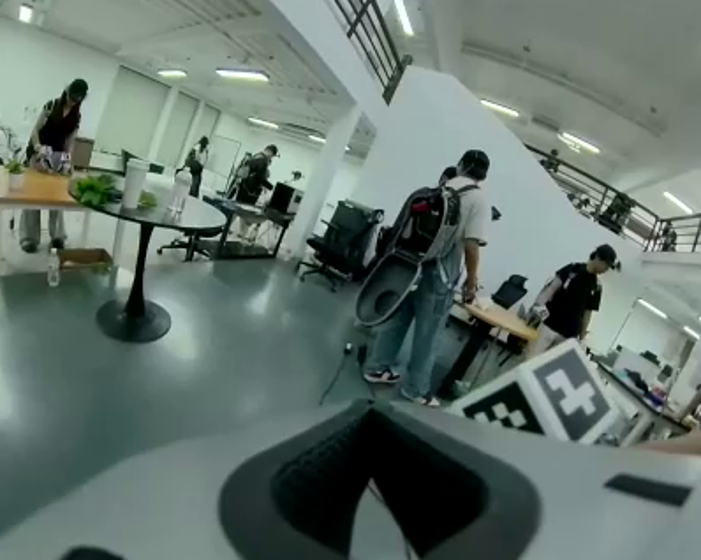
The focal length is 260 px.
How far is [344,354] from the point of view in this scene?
6.574 ft

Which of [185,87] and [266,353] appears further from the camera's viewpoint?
[185,87]

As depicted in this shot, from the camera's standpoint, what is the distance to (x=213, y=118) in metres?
4.504

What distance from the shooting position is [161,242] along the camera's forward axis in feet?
9.207

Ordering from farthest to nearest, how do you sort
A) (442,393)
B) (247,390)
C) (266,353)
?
(442,393) → (266,353) → (247,390)

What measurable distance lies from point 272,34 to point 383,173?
2380mm

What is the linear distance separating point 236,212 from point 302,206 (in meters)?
1.212

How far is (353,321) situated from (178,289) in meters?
1.575

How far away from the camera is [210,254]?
2.642m

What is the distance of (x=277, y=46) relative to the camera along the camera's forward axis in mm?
2559

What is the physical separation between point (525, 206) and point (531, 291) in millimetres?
1246

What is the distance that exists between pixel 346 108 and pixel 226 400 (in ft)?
12.278

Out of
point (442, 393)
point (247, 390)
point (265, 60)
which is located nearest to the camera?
point (247, 390)

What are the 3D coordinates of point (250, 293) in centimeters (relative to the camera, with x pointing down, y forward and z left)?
(12.2, 236.1, 90.4)

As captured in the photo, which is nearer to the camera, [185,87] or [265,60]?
[265,60]

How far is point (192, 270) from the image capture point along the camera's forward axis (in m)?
2.273

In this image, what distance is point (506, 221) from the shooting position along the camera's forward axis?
3344 mm

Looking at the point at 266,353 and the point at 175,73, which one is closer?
the point at 266,353

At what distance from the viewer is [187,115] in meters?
4.304

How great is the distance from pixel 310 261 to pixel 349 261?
823mm

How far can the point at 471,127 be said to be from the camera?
326.9 cm

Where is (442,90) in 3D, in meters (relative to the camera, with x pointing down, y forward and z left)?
(-2.841, 3.292, -1.337)

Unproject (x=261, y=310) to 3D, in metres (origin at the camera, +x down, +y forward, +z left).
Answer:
(0.254, 2.138, 0.729)
